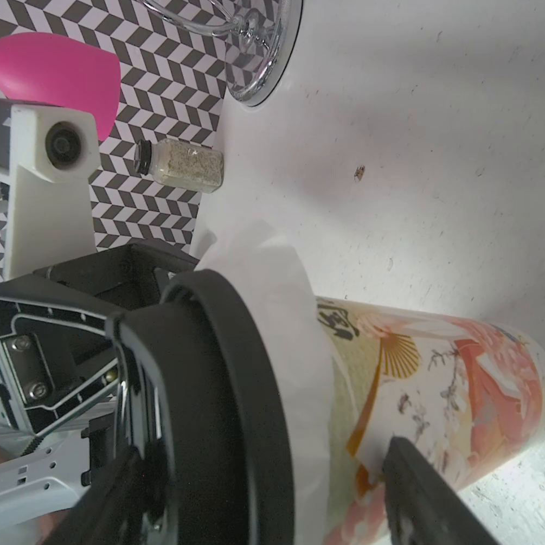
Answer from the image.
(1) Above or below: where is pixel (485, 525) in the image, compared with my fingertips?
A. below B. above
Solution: A.
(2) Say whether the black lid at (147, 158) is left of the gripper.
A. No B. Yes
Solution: B.
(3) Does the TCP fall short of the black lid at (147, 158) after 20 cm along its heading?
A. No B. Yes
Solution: B.
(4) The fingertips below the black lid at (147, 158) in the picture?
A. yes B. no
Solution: A.
